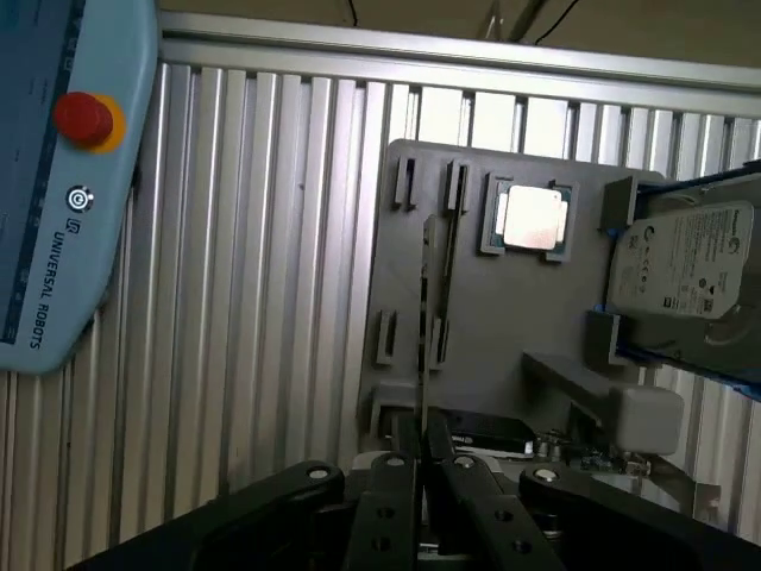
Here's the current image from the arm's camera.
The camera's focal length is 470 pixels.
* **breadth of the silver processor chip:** 4.9 cm
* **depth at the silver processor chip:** 32.6 cm
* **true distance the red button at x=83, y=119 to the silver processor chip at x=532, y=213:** 29.0 cm
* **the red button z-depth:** 27.4 cm
